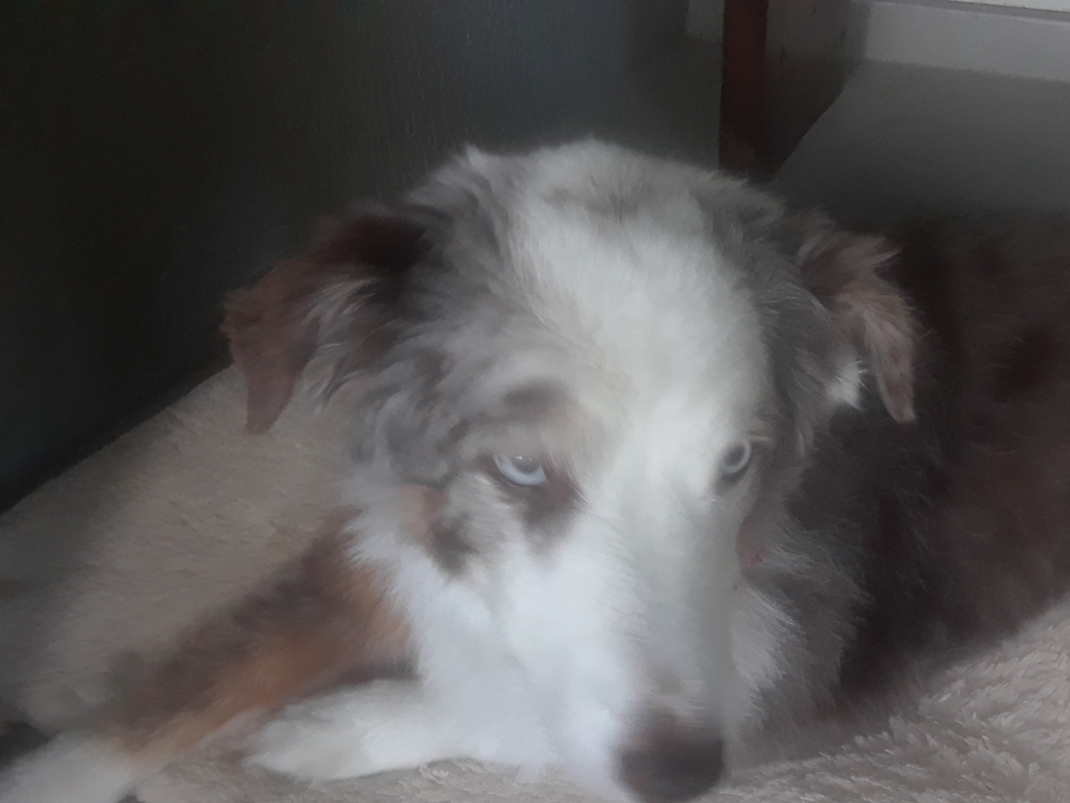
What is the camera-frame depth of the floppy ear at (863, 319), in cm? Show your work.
Opposite edges: (803, 243), (916, 417)
Actual size parallel to the image plane: about 8.8 cm
Size in the image = sqrt((916 - 803)^2 + (417 - 243)^2) = 207 px
Focal length: about 1100 px
Depth = focal length * actual size / size in the image = 1100 * 8.8 / 207 = 46.8 cm
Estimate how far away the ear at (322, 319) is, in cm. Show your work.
Opposite edges: (239, 368), (426, 230)
Actual size parallel to the image plane: about 9.1 cm
Size in the image = sqrt((426 - 239)^2 + (368 - 230)^2) = 232 px
Depth = focal length * actual size / size in the image = 1100 * 9.1 / 232 = 43.1 cm
